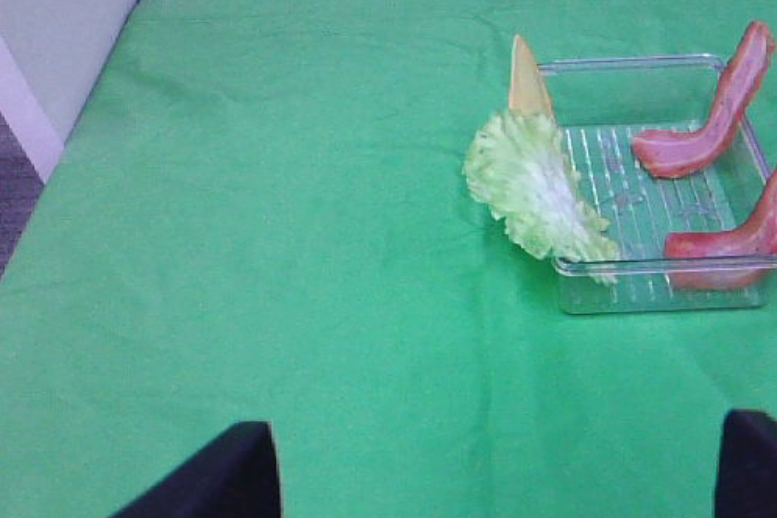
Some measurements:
1. Which half of a non-mirrored copy of this photo contains the bacon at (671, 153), left or right?
right
2. If the gripper pulled the bacon sideways toward itself, which way would the bacon slide, left or right, from the camera's view?
left
